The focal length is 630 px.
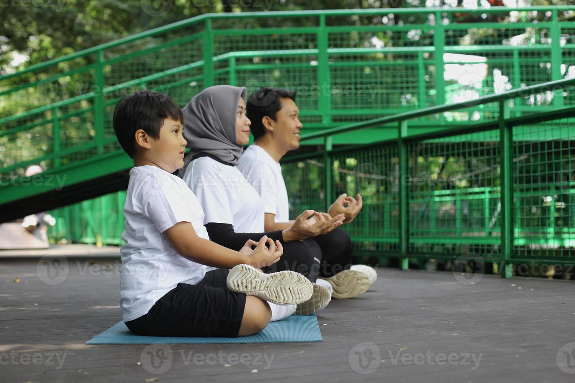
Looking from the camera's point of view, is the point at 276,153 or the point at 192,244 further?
the point at 276,153

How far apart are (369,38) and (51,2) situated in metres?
10.4

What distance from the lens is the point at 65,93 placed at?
1038cm

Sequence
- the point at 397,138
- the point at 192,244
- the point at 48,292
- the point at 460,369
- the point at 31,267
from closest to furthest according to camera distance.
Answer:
the point at 460,369 → the point at 192,244 → the point at 48,292 → the point at 397,138 → the point at 31,267

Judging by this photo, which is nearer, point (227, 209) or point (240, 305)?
point (240, 305)

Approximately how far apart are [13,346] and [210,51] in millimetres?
7130

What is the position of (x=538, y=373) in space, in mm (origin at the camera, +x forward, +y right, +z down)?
(2264, 895, 649)

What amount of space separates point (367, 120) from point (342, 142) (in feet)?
1.88

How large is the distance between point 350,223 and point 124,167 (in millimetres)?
3522

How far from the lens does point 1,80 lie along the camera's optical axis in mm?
9812

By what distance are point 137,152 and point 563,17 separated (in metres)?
11.6

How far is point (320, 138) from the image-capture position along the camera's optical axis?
9422 millimetres

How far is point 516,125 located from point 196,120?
3479mm

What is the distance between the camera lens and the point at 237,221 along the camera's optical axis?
151 inches

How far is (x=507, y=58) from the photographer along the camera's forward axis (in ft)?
30.1

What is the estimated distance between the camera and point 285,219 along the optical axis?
4.55 meters

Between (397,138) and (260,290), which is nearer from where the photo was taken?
(260,290)

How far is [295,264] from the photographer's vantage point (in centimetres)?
385

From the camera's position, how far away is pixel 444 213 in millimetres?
7234

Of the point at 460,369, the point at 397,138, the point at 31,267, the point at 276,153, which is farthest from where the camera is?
the point at 31,267

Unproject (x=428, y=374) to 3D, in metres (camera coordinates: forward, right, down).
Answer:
(2.30, 0.51, 0.66)

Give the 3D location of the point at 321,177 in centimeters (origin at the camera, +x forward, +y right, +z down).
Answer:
(936, 50, -21)

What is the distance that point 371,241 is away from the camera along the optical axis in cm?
835
